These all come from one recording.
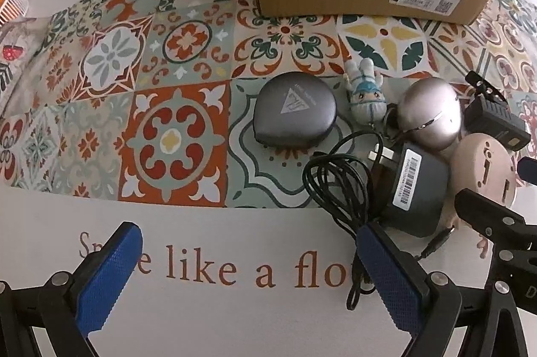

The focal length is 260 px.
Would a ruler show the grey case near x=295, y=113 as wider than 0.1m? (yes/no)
No.
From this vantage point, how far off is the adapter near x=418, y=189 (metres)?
Close to 0.133m.
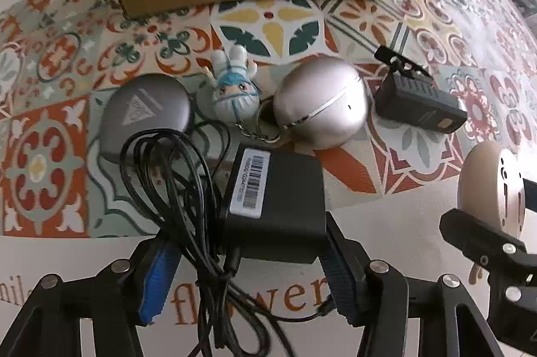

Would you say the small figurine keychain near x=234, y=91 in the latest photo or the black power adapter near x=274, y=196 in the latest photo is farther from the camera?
the small figurine keychain
